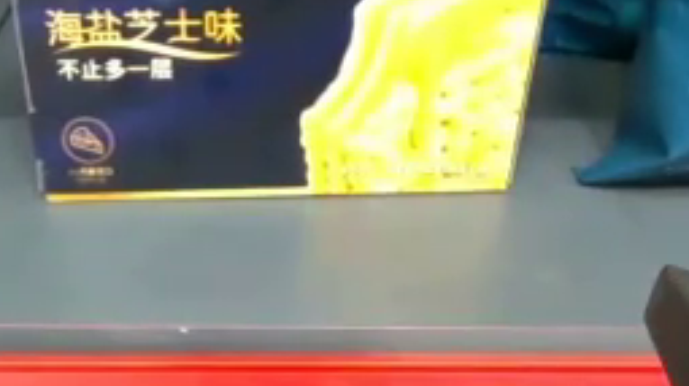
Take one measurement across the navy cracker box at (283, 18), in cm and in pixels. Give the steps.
Real size ≈ 16.4 cm
Edges: (14, 23), (541, 14)
Size in pixels = sqrt((541 - 14)^2 + (23 - 14)^2) = 527 px
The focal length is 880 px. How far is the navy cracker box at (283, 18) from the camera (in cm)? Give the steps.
Depth = focal length * real size / size in pixels = 880 * 16.4 / 527 = 27.4 cm
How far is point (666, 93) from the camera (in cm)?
30.6
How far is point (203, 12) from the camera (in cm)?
26.5
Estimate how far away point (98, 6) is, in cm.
26.2
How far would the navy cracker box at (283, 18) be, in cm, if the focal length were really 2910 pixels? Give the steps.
Depth = focal length * real size / size in pixels = 2910 * 16.4 / 527 = 90.6 cm
